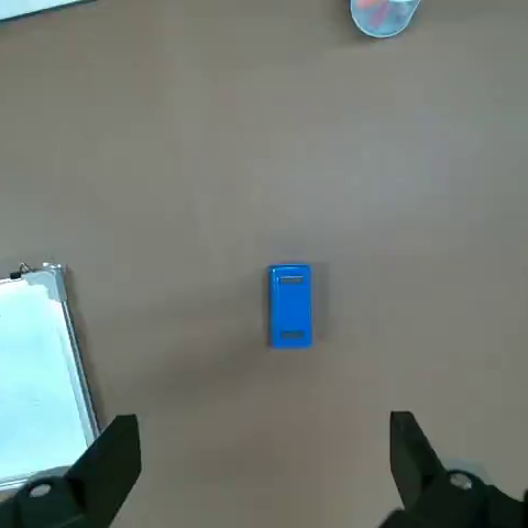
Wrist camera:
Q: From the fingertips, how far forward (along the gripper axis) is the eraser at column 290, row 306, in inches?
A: 15.4 inches ahead.
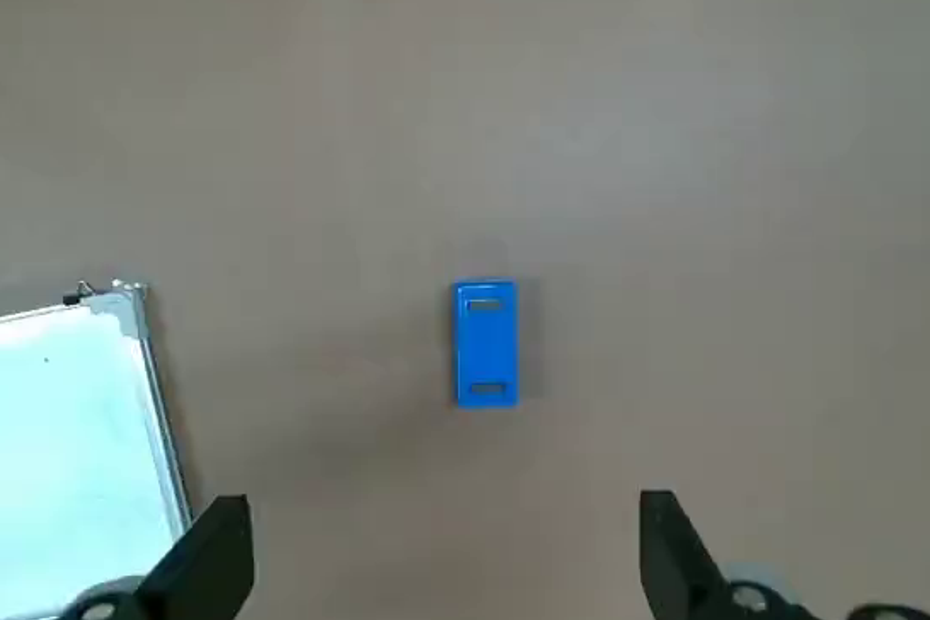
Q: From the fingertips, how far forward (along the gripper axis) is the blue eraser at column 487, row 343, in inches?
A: 15.9 inches ahead.
